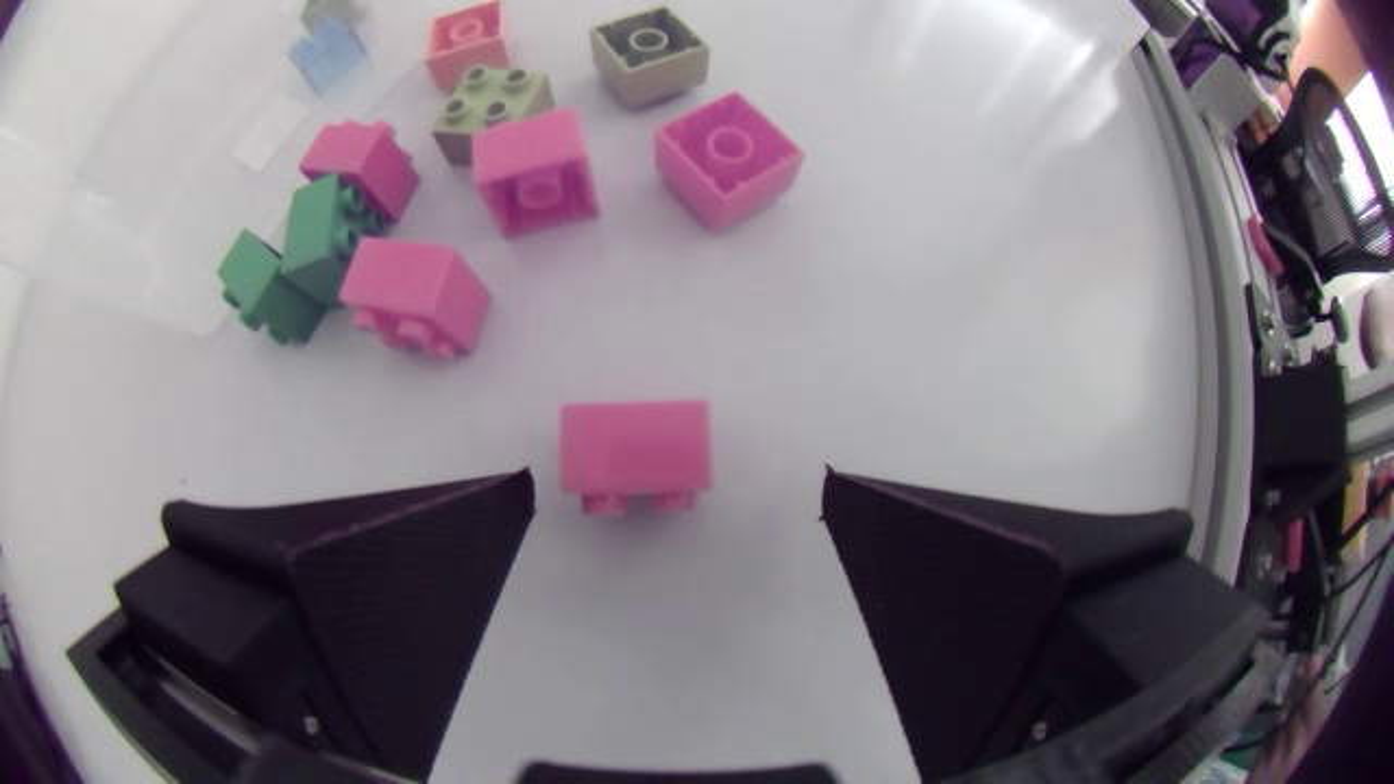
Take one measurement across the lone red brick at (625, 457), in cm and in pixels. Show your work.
Physical span ≈ 3.1 cm
Opposite edges: (560, 460), (710, 455)
Apparent span = √((710 - 560)² + (460 - 455)²) = 150 px
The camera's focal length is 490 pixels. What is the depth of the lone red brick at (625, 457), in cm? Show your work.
Distance from the camera = focal length × physical span / apparent span = 490 × 3.1 / 150 = 10.1 cm
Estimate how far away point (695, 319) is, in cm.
14.2
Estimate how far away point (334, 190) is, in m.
0.117
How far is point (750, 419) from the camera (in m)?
0.134
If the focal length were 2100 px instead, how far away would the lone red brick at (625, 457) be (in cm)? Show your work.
Distance from the camera = focal length × physical span / apparent span = 2100 × 3.1 / 150 = 43.4 cm
